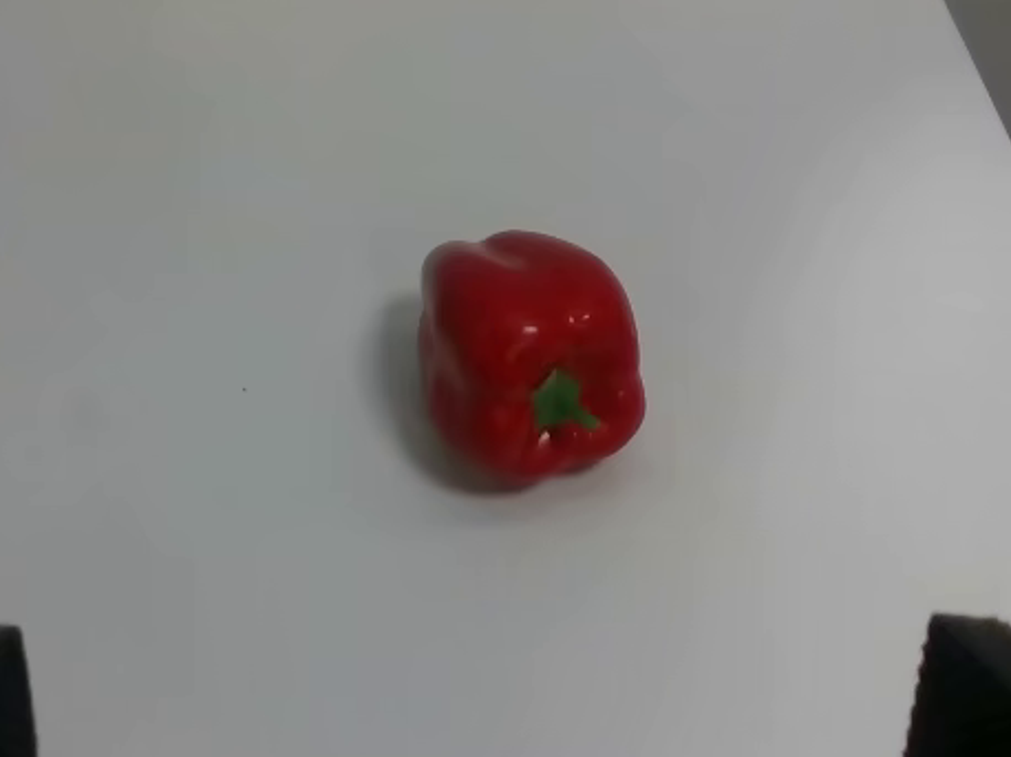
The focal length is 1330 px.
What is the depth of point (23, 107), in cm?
60.0
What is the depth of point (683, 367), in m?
0.500
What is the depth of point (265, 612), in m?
0.434
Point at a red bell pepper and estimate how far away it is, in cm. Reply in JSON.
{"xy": [530, 380], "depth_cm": 43.5}
